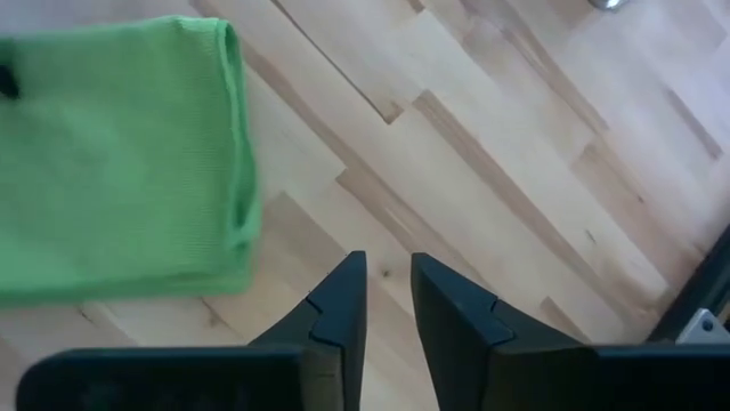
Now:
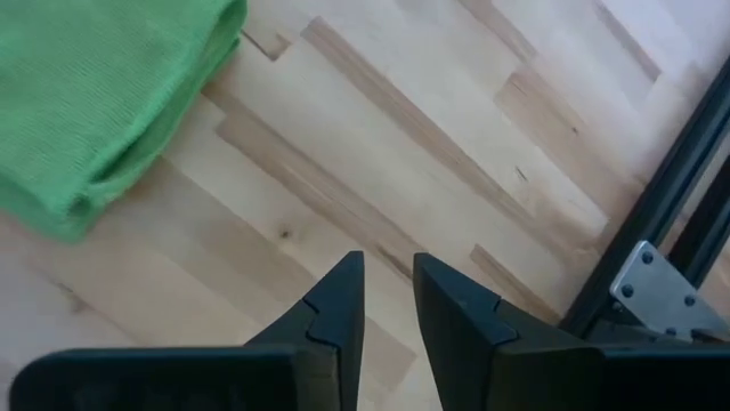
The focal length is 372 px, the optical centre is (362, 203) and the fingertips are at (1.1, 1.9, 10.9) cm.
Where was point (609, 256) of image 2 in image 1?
[668, 318]
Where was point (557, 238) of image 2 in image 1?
[620, 296]
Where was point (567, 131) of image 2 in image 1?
[634, 201]
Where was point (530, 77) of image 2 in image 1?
[602, 149]
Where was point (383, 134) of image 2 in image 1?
[472, 190]
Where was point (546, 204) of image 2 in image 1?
[611, 265]
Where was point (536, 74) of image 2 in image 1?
[607, 147]
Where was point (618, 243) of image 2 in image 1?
[678, 307]
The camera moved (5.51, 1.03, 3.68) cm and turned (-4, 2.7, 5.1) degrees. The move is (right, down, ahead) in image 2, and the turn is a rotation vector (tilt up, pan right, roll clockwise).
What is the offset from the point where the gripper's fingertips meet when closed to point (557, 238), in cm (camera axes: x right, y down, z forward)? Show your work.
Same point in image 1: (620, 296)
Lens distortion: small
Without the rotation = (620, 296) rotated by (4, -2.7, -5.1) degrees = (598, 245)
Disparity in x = 598 - 557 = 41 px
Pixels from centre = 598 - 362 = 236 px
Depth = (focal length * move right - pixels from centre * move ahead) / disparity = (372 * 5.51 - 236 * 3.68) / 41 = (2049.72 - 868.48) / 41 = 1181.24 / 41 = 28.8 cm
Right of the camera = (x - centre x) * depth / focal length = (557 - 362) * 28.8 / 372 = 15.1 cm
Down from the camera = (y - centre y) * depth / focal length = (238 - 203) * 28.8 / 372 = 2.7 cm
Offset = (right, down, depth) - fingertips = (15.1, 2.7, 28.8) - (1.1, 1.9, 10.9) = (14.0, 0.8, 17.9) cm
Between the fingers? no
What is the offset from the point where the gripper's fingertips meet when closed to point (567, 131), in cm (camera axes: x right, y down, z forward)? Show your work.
Same point in image 1: (634, 201)
Lens distortion: small
Without the rotation = (634, 201) rotated by (4, -2.7, -5.1) degrees = (607, 153)
Disparity in x = 607 - 567 = 40 px
Pixels from centre = 607 - 362 = 245 px
Depth = (focal length * move right - pixels from centre * move ahead) / disparity = (372 * 5.51 - 245 * 3.68) / 40 = (2049.72 - 901.6) / 40 = 1148.12 / 40 = 28.7 cm
Right of the camera = (x - centre x) * depth / focal length = (567 - 362) * 28.7 / 372 = 15.8 cm
Down from the camera = (y - centre y) * depth / focal length = (131 - 203) * 28.7 / 372 = -5.6 cm
Offset = (right, down, depth) - fingertips = (15.8, -5.6, 28.7) - (1.1, 1.9, 10.9) = (14.7, -7.5, 17.8) cm
Between the fingers? no
